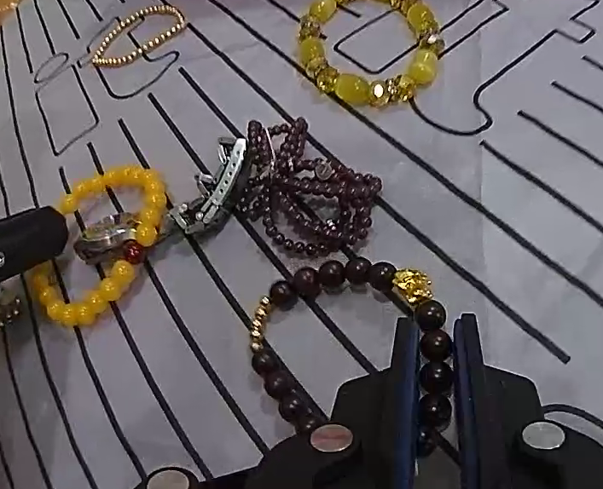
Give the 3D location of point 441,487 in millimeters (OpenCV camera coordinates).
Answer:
(31, 60, 116)

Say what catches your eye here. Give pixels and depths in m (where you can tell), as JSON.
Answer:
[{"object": "dark bracelet", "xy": [342, 275]}, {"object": "charm", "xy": [5, 312], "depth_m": 0.192}]

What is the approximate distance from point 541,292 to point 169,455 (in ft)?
0.38

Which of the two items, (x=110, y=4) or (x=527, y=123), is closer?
(x=527, y=123)

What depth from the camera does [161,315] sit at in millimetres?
170

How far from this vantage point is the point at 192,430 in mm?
146

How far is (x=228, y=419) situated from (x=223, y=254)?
0.06 m

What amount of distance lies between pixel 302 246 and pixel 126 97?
138 millimetres

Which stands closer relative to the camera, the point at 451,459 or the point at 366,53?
the point at 451,459

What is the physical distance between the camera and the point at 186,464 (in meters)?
0.14

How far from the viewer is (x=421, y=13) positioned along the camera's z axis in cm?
19.8

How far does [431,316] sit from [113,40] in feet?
0.81

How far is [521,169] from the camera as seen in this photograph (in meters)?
0.15

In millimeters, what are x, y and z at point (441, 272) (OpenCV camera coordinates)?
(39, 8, 145)

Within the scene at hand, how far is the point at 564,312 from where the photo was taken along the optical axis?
0.13 metres

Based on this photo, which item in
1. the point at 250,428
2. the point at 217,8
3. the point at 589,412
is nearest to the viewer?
the point at 589,412

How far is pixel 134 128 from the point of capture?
22.6cm

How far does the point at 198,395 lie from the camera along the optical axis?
0.496ft
